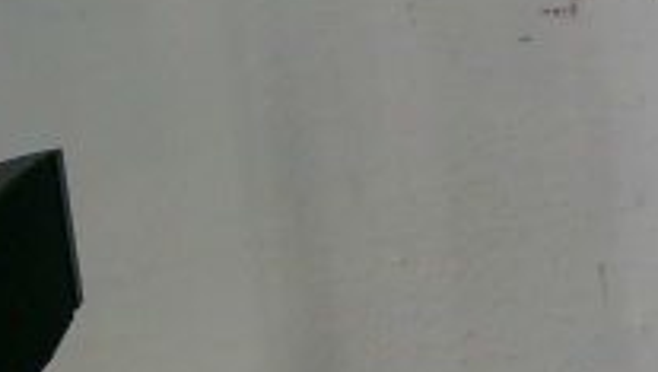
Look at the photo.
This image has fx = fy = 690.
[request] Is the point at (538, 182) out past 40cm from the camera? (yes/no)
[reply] No
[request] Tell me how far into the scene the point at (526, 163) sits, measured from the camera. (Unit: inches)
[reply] 9.5
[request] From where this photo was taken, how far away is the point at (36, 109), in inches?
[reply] 9.0
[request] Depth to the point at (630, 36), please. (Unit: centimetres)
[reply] 24.1
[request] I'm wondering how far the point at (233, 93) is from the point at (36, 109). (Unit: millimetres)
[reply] 65
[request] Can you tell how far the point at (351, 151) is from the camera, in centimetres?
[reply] 23.6
